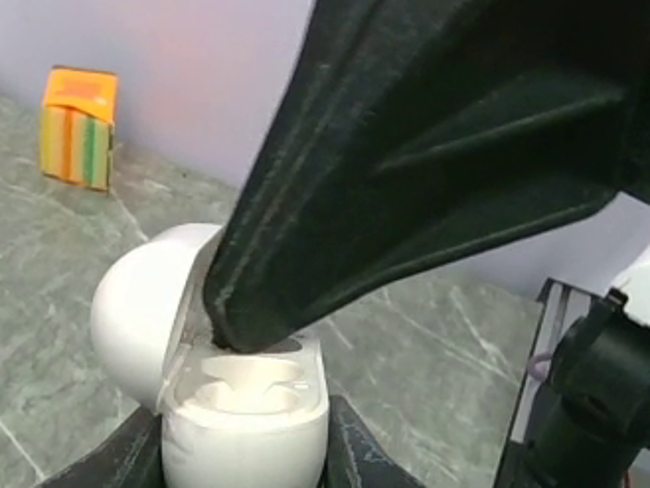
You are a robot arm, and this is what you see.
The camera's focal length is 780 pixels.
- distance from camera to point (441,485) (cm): 52.2
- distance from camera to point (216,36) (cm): 83.0
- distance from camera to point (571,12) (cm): 12.9
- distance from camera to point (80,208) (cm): 72.9
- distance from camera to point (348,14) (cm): 12.1
